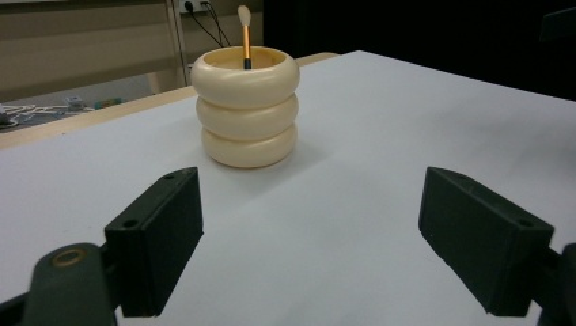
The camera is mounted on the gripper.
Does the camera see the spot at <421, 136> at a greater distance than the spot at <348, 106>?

nope

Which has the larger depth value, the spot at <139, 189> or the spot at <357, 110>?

the spot at <357, 110>

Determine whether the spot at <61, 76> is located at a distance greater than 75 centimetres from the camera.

yep

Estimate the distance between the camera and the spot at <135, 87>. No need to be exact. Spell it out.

two hundred fifteen centimetres

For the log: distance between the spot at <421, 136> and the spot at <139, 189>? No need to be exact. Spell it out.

thirty-three centimetres

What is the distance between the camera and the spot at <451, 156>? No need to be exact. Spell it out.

thirty-three centimetres

